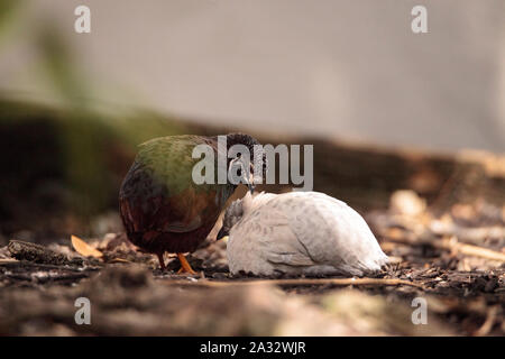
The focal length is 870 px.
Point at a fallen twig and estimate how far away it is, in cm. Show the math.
Position in the image: (302, 283)
Endpoints: (167, 283), (419, 283)
Span in pixels = 419 − 167 = 252 px
Physical span ≈ 15.1 cm
Depth = focal length × physical span ÷ span in pixels = 870 × 15.1 ÷ 252 = 52.1 cm
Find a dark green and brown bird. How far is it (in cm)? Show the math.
Position in the image: (177, 192)
Endpoints: (129, 239), (242, 134)
Span in pixels = √((242 − 129)² + (239 − 134)²) = 154 px
Physical span ≈ 10.3 cm
Depth = focal length × physical span ÷ span in pixels = 870 × 10.3 ÷ 154 = 58.2 cm
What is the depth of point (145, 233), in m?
0.588
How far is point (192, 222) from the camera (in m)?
0.586
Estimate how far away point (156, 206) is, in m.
0.573
